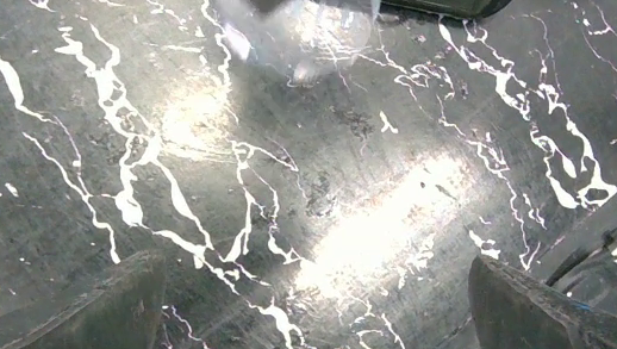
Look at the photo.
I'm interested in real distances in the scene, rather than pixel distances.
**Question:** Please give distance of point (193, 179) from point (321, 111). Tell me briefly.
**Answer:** Around 8.6 centimetres, point to point.

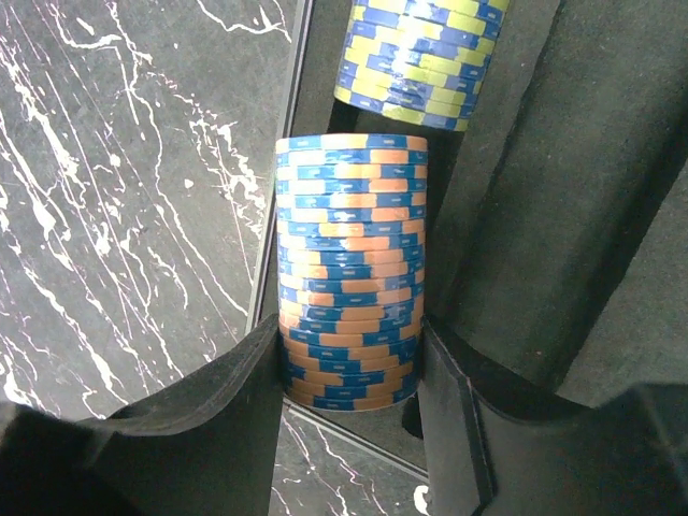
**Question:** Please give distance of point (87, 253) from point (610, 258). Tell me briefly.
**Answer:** Around 28.2 centimetres, point to point.

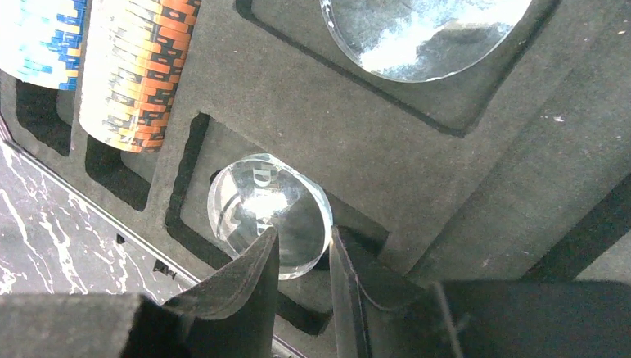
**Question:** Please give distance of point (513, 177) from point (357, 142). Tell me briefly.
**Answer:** Around 5.9 centimetres, point to point.

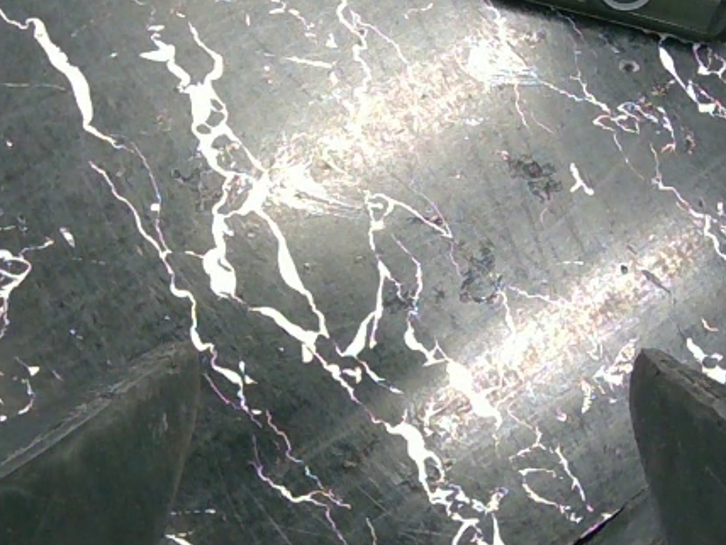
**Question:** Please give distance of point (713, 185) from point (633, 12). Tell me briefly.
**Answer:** Around 8.6 centimetres, point to point.

